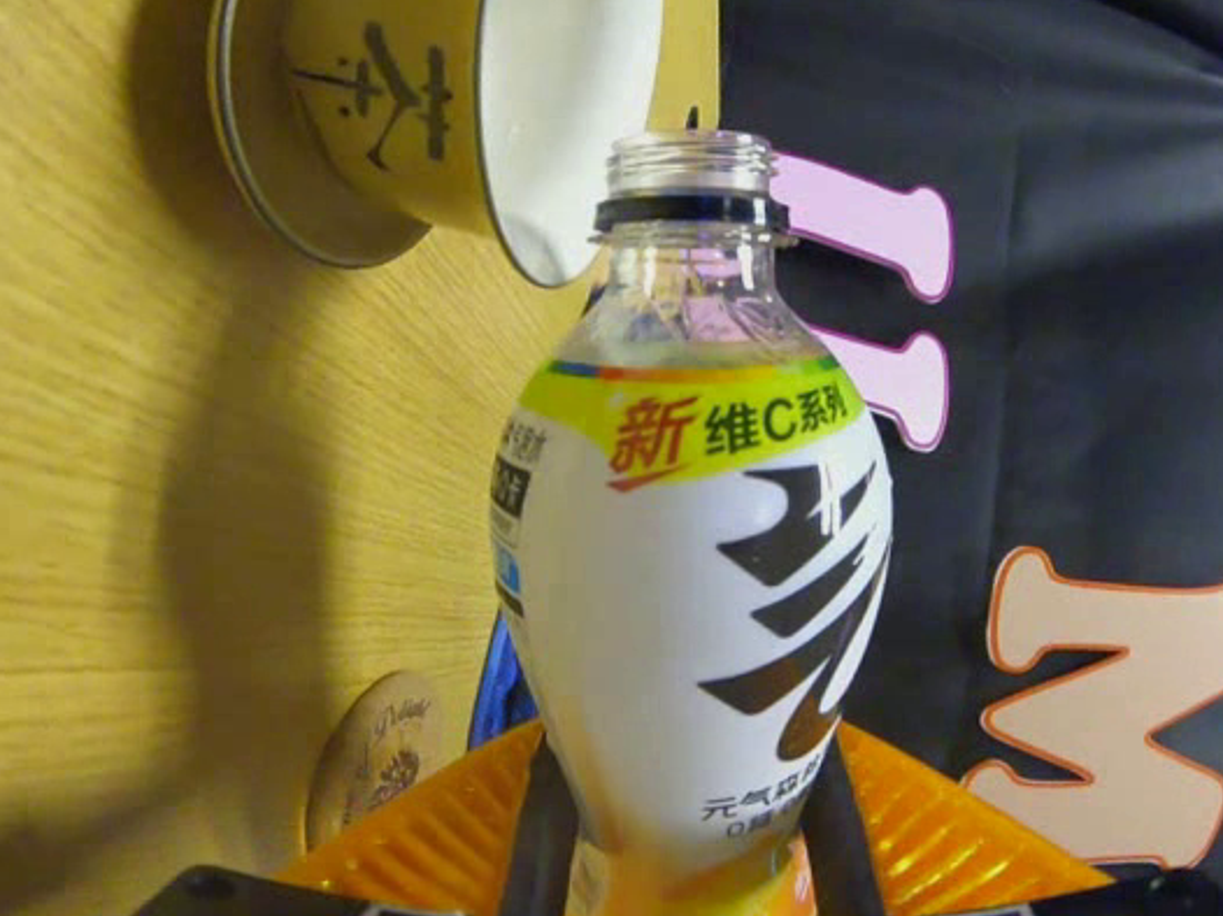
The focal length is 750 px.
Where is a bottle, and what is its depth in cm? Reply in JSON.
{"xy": [691, 487], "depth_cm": 8.5}
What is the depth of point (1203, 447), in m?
0.63
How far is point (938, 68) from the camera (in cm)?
65.3
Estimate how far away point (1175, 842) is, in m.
0.48
